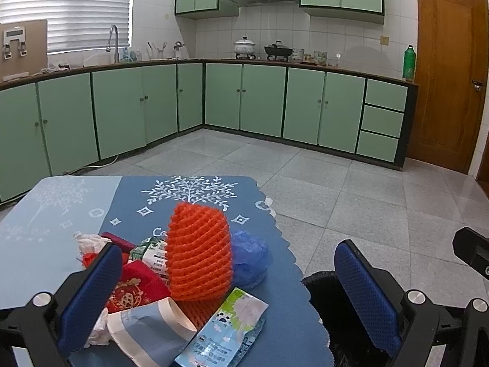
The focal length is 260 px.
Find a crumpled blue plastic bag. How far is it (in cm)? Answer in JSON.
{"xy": [249, 257], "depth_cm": 28.6}
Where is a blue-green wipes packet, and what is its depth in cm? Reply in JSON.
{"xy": [224, 338], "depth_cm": 23.8}
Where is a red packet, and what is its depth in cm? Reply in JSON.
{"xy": [132, 287], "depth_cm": 25.1}
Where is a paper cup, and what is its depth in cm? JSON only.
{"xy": [147, 336], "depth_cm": 20.9}
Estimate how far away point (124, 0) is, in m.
2.10
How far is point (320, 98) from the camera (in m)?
2.13
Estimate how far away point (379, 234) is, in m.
1.19
